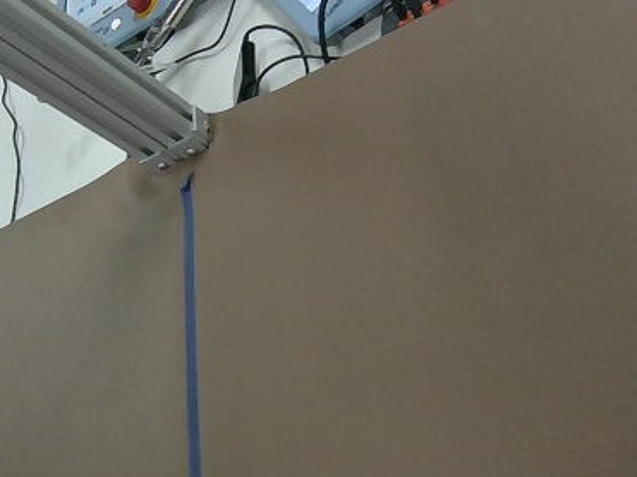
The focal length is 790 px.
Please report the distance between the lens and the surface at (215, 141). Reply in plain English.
The surface at (215, 141) is at a depth of 66.4 cm.
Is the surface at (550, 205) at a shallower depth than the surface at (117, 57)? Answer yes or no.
yes
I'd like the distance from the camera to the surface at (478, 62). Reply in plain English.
The photo places the surface at (478, 62) at a depth of 56.1 cm.
